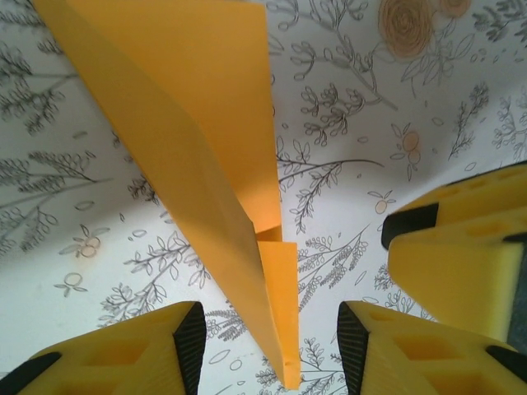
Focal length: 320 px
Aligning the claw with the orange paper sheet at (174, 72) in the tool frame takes 1.5in left and 2.4in up.
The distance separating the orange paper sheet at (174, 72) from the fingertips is 4.0in.
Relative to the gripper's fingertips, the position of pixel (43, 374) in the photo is lower.
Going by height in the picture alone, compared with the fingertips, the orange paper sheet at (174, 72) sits higher.
